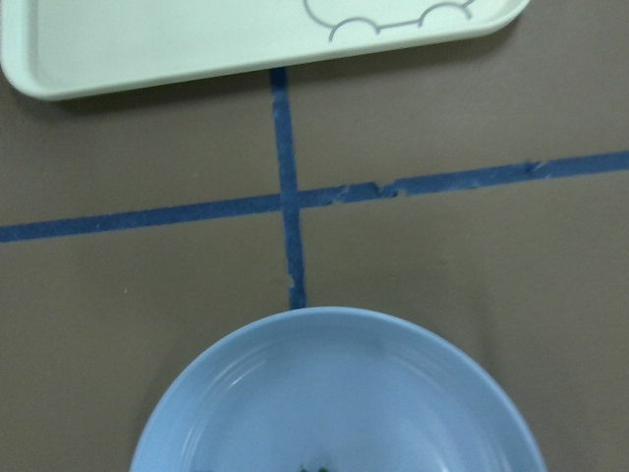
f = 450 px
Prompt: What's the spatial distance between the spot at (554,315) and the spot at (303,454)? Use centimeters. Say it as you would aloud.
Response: fifteen centimetres

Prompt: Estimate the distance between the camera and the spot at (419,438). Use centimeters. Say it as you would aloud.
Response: twenty-three centimetres

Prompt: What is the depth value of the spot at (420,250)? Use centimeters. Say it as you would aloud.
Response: twenty-four centimetres

